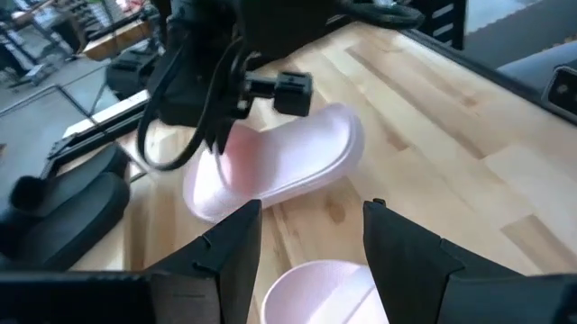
- Relative to the camera, is the black slide @ (60,211) closer or farther than the pink slide @ (325,292)?
= farther
- fingertips to the left of the black slide @ (60,211)?
= no
- On the image's horizontal axis, does the pink slide @ (325,292) fall left or right of the black slide @ (60,211)?
= right
- With this view, which vertical direction should the gripper go to avoid bumping into the pink slide @ (325,292)?
= up
- Going by the picture alone, is the black slide @ (60,211) up or down from the pink slide @ (325,292)? One word.
= up
